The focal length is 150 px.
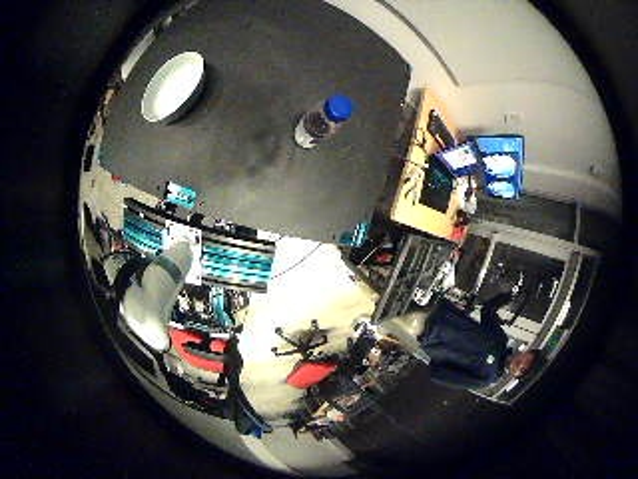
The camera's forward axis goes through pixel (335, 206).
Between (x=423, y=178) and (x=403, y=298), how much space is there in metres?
0.582

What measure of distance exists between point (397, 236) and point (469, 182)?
2.648ft

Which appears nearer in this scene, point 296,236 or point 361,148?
point 296,236

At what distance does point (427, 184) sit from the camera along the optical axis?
0.684 metres

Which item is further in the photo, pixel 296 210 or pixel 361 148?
pixel 361 148

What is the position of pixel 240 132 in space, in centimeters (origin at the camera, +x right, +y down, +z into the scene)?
(-25.3, -16.1, 28.9)

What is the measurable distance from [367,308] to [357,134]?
2.122m

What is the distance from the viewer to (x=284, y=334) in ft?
4.035

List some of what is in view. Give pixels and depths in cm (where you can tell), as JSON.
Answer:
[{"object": "white bowl", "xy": [174, 86]}, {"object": "bottle", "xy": [321, 122], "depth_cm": 22.8}]

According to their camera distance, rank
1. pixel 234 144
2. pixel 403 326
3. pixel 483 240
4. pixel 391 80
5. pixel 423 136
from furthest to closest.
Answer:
pixel 483 240 > pixel 403 326 > pixel 423 136 > pixel 391 80 > pixel 234 144

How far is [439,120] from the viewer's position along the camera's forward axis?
660 millimetres

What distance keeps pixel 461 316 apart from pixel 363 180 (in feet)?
3.575

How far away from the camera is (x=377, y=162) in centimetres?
49.6

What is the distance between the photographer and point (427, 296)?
2.438ft

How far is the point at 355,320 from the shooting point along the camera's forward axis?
5.521ft

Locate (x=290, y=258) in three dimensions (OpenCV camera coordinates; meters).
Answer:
(-0.487, 0.485, 1.183)

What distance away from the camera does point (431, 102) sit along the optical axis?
65.2 cm

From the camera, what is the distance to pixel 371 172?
1.606ft
